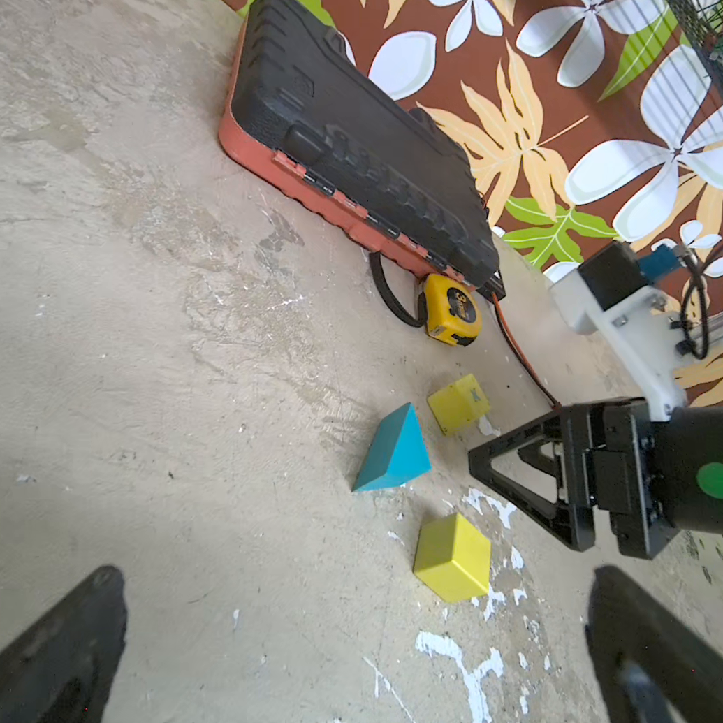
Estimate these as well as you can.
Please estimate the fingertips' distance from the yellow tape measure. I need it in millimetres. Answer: Around 320 mm to the yellow tape measure.
